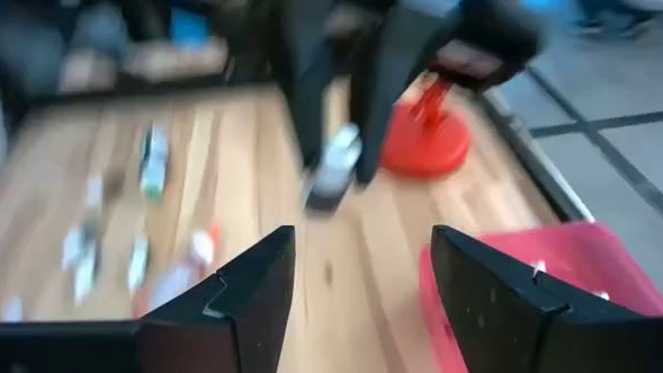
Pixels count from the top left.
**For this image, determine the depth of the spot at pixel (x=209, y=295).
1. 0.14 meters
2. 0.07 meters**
2

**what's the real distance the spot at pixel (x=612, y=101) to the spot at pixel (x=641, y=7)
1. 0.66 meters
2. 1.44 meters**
1

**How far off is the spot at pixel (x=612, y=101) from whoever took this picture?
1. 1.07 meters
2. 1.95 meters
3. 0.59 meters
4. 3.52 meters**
2

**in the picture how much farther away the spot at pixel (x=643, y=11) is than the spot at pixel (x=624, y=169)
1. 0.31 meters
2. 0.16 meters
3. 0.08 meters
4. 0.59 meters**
4

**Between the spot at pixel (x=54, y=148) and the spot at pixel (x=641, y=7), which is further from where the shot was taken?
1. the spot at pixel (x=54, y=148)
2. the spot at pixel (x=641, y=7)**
2

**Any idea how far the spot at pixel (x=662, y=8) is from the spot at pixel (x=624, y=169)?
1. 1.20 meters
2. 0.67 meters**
1

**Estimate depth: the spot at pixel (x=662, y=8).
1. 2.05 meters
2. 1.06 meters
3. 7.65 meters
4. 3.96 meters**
1

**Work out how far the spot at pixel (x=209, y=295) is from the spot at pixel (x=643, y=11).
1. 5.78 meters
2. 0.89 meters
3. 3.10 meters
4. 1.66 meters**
3

